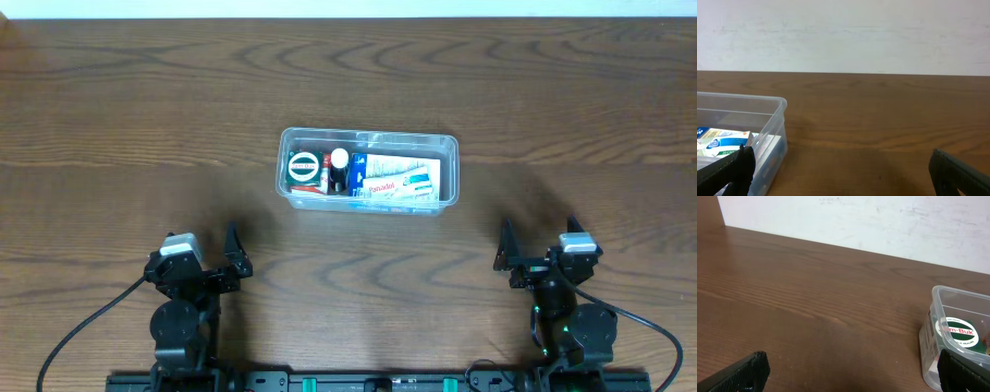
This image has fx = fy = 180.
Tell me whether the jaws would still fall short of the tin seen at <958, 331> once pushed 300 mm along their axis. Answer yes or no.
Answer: no
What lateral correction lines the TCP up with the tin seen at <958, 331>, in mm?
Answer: 156 mm to the right
